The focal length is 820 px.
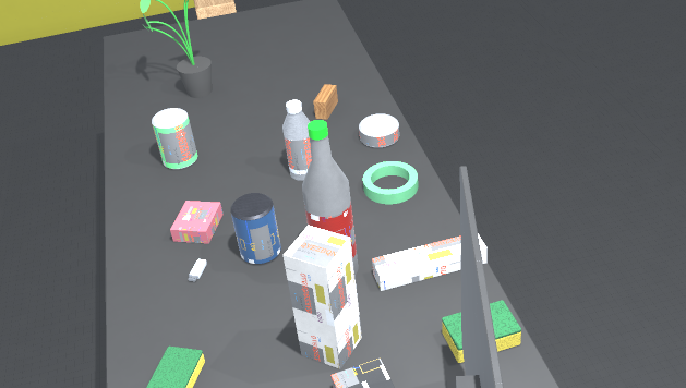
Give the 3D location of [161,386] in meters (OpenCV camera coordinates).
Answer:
(-0.269, 0.286, 1.236)

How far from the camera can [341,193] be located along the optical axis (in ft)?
4.267

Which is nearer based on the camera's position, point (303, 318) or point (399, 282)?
point (303, 318)

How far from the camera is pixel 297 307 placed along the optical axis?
121.9cm

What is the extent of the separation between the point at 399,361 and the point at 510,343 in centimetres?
17.2

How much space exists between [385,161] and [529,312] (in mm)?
759

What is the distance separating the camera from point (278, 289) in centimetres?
141.1

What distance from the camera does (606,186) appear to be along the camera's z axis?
252.7 centimetres

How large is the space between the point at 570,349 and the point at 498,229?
484 millimetres

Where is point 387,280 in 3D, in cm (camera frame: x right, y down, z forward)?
(7.5, 14.5, 137.3)

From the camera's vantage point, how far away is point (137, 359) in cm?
131.8

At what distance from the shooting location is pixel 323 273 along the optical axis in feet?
3.736

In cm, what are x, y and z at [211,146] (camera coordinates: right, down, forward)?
(-28.5, -10.2, 177.7)

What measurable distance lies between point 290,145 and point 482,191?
1.111m

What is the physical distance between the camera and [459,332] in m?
1.248

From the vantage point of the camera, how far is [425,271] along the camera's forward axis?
138.4 centimetres

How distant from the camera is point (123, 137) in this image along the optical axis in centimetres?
183.7

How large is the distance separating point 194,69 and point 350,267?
88.1 centimetres

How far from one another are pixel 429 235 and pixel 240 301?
0.356 meters
